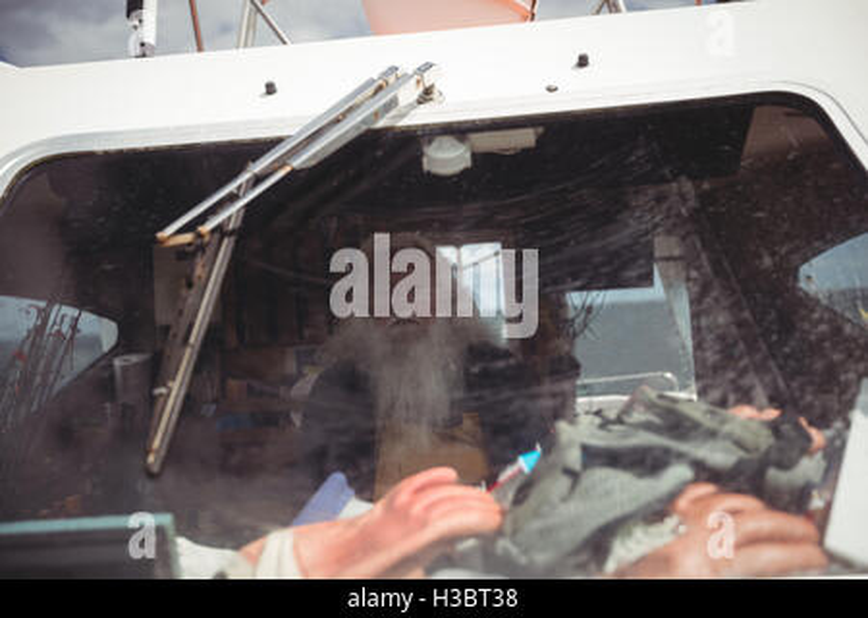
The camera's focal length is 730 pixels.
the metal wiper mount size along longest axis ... 19.7 inches
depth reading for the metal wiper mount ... 30.6 inches
